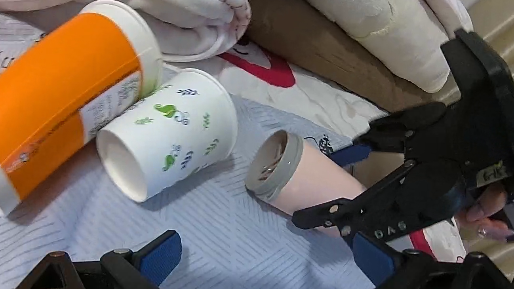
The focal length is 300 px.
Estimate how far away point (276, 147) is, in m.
0.24
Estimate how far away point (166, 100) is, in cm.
17.2
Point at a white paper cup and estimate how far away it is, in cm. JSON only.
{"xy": [182, 128], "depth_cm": 17.1}
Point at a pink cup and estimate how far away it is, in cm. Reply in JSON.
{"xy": [290, 175], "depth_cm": 22.2}
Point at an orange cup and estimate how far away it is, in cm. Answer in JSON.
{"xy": [97, 64], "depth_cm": 13.9}
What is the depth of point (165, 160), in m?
0.16
